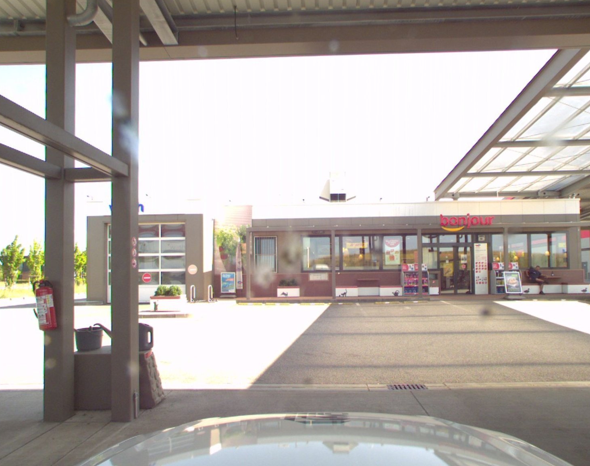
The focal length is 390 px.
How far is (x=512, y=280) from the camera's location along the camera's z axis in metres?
15.8

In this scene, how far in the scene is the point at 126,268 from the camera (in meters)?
4.02

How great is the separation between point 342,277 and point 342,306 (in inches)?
138

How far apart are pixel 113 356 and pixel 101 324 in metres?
0.40

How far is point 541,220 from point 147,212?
58.4ft

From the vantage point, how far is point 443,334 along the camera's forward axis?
8433 millimetres

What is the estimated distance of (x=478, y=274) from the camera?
17710mm

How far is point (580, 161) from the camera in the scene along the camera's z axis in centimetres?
1506

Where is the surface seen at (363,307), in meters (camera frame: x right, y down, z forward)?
(2.53, 2.72, 14.16)

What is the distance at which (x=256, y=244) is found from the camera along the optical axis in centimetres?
1856

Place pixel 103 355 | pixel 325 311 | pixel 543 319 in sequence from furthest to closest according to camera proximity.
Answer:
1. pixel 325 311
2. pixel 543 319
3. pixel 103 355

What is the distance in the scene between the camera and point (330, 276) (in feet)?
59.6

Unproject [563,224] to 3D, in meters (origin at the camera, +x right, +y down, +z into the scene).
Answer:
(11.35, -0.31, 16.12)

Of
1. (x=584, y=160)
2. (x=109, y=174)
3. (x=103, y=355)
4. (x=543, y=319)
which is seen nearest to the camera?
(x=109, y=174)

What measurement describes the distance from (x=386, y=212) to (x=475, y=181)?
14.6ft

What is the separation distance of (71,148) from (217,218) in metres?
15.8

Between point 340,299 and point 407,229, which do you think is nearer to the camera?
point 340,299

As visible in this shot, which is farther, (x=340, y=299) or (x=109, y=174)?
(x=340, y=299)

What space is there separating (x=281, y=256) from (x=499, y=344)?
12.2 metres

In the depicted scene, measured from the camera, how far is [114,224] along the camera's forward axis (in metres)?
4.08

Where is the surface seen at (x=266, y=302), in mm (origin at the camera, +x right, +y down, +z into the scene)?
(-1202, 2952, 16594)

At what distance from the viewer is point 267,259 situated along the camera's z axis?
18.6 metres
